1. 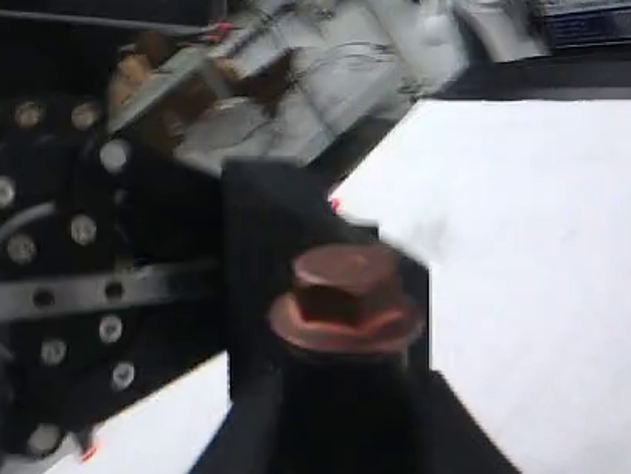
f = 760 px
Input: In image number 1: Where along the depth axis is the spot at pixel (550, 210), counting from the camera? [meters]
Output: 0.593 metres.
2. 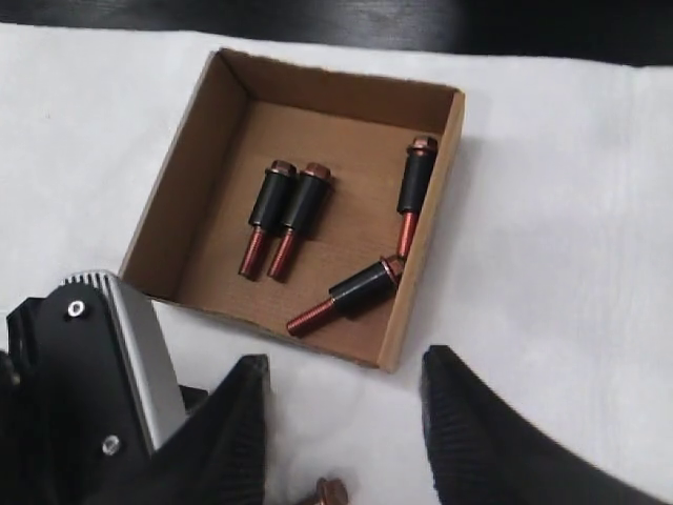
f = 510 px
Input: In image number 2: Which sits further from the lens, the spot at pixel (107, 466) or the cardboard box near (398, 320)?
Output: The cardboard box near (398, 320).
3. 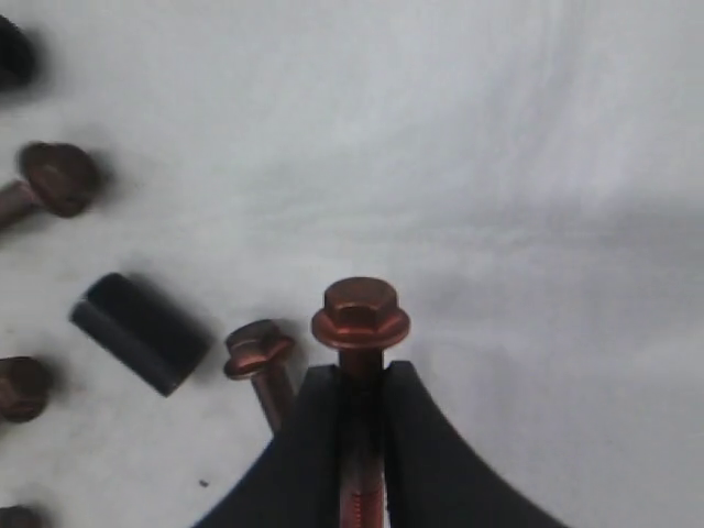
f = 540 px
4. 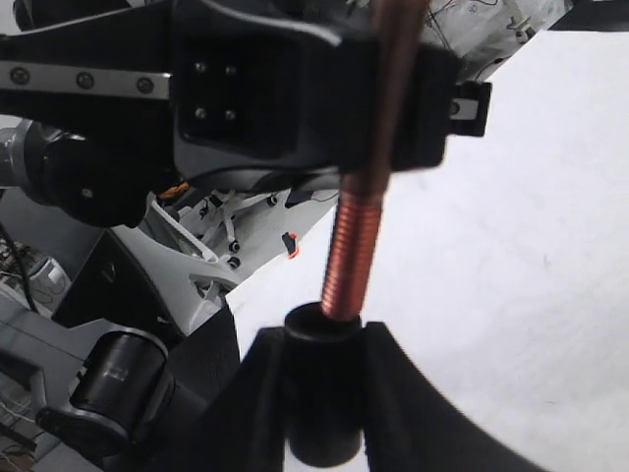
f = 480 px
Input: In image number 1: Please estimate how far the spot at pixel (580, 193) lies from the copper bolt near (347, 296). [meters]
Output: 0.529 metres.
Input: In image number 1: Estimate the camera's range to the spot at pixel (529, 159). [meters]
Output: 0.673 metres.
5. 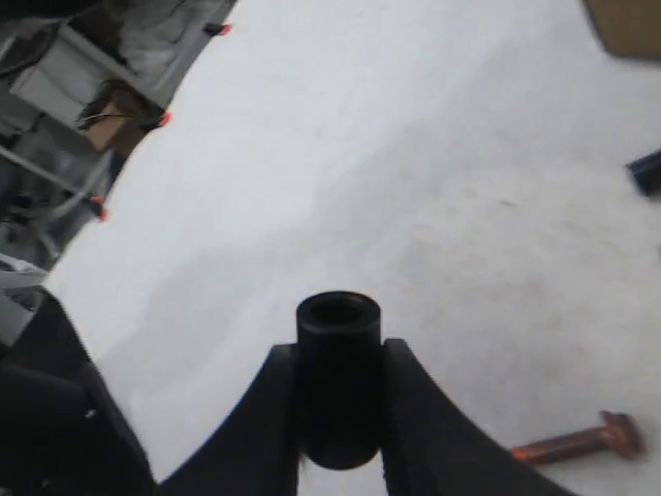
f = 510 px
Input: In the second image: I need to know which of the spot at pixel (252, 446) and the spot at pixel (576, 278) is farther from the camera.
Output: The spot at pixel (576, 278).
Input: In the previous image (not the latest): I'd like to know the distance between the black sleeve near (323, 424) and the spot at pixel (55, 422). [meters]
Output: 0.404 metres.
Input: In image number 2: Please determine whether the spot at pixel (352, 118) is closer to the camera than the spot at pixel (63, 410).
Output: No.
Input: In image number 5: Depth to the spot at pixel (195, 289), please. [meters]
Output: 0.498 metres.
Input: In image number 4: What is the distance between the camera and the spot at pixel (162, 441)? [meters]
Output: 0.444 metres.
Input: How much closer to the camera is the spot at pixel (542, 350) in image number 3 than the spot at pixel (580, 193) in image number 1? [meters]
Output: 0.443 metres.
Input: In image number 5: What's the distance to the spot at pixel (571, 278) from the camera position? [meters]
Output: 0.286 metres.
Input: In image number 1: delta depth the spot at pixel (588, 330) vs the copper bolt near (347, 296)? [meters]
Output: 0.368 metres.
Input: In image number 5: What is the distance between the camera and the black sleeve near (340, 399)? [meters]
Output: 0.103 metres.
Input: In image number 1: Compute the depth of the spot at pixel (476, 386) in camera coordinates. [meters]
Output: 0.486 metres.
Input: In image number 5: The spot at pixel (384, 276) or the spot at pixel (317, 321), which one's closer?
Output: The spot at pixel (317, 321).
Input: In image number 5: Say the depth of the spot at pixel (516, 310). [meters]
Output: 0.295 metres.
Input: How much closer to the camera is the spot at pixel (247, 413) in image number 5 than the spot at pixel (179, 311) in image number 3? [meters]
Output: 0.066 metres.
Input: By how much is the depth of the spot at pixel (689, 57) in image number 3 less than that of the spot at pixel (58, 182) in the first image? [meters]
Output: 0.059 metres.
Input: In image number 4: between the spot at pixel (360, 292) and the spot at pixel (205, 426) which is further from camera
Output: The spot at pixel (360, 292).
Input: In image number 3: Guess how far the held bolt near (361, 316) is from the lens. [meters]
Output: 0.098 metres.
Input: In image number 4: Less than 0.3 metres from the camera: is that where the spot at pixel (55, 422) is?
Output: No.
